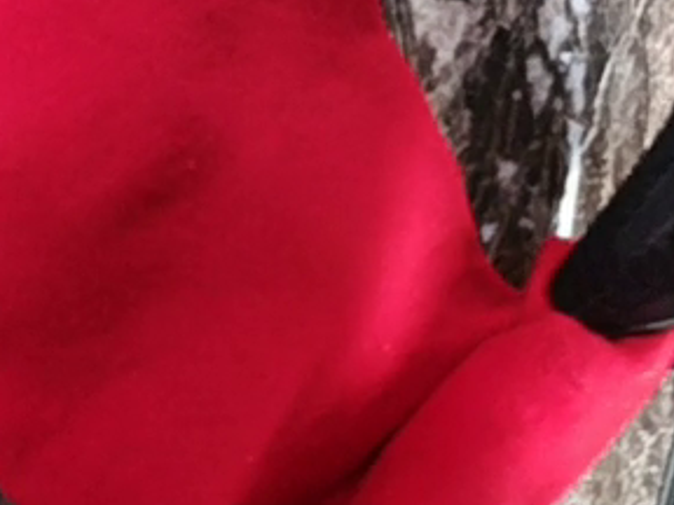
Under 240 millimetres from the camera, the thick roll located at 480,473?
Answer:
yes
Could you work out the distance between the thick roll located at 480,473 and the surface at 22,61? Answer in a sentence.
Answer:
I get 74 millimetres.
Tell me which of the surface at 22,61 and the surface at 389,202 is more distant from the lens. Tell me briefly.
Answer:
Looks like the surface at 389,202.
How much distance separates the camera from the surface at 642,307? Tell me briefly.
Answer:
Around 110 millimetres.
